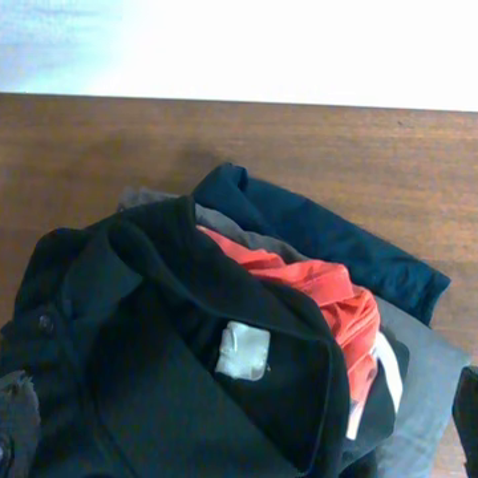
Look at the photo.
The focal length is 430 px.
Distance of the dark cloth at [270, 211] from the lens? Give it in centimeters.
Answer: Roughly 39.1 centimeters from the viewpoint.
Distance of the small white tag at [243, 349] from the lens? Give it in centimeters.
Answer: Roughly 23.3 centimeters from the viewpoint.
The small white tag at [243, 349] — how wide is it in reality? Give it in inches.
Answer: Probably around 1.0 inches.
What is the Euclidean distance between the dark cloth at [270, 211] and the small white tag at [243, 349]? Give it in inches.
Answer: I get 7.1 inches.
